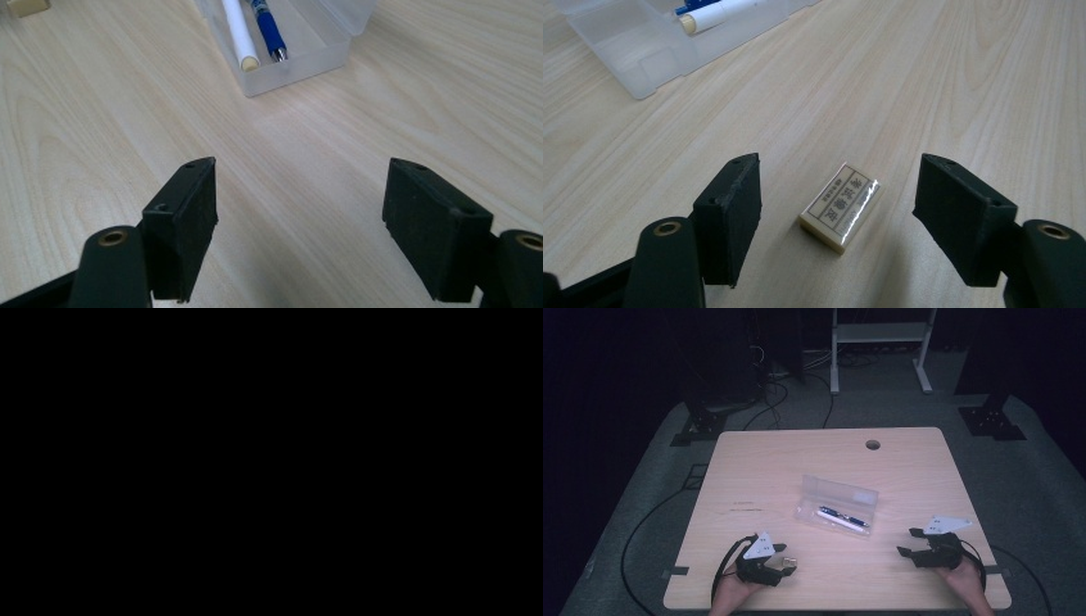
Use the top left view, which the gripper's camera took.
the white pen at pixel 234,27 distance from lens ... 20 centimeters.
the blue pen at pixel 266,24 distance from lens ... 20 centimeters.
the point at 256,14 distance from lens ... 21 centimeters.
